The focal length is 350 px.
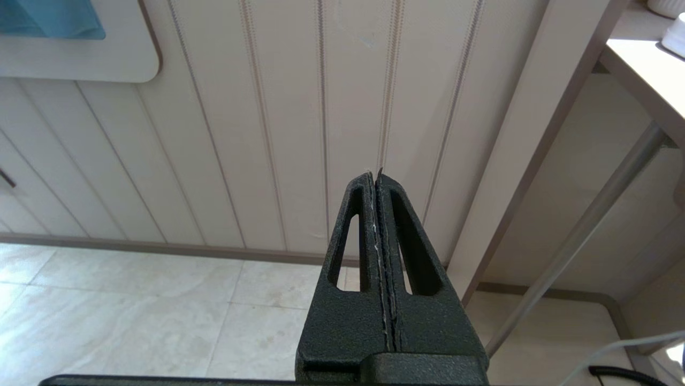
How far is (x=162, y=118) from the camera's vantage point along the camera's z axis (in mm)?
697

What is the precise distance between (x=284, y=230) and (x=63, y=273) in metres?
0.653

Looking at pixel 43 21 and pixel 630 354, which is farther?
pixel 630 354

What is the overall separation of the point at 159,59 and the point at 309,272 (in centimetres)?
62.8

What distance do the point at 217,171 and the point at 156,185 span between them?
0.170 m

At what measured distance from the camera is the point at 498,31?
21.16 inches

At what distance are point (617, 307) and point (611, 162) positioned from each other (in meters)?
0.491

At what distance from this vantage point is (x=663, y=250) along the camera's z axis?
77.7cm

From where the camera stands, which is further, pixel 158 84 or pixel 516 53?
pixel 158 84

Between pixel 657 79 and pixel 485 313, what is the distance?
0.739 meters

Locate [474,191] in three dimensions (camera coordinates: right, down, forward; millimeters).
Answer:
(292, -15, 767)

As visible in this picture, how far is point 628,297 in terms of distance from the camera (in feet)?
2.918

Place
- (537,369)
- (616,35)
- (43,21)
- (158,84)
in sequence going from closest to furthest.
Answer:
(616,35), (43,21), (158,84), (537,369)

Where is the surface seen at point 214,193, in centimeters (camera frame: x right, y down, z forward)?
(-30.7, -1.2, 83.5)

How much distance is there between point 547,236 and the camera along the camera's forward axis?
0.809 metres

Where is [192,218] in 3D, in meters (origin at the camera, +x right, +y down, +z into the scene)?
(-0.390, 0.052, 0.907)

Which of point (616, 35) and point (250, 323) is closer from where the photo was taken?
point (616, 35)

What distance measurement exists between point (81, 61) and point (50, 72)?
0.073 m

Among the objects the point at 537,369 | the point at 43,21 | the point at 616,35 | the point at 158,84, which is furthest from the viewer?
the point at 537,369

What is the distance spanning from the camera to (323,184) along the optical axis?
0.792m

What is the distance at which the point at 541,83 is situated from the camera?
47.7 cm

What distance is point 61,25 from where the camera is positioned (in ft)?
1.761

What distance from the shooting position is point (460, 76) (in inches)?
23.37
